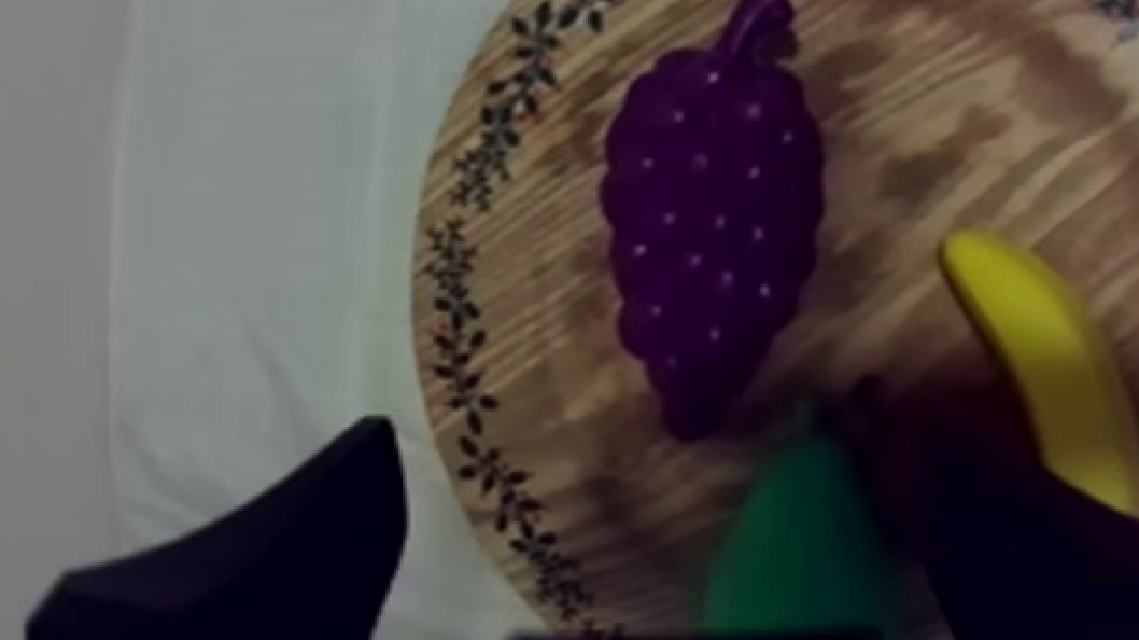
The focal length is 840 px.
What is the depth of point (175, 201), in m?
0.396
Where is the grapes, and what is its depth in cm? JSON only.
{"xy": [709, 231], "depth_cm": 23.5}
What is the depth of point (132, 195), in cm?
41.1
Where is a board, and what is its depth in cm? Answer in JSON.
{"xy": [952, 100], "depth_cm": 25.4}
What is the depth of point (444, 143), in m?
0.314
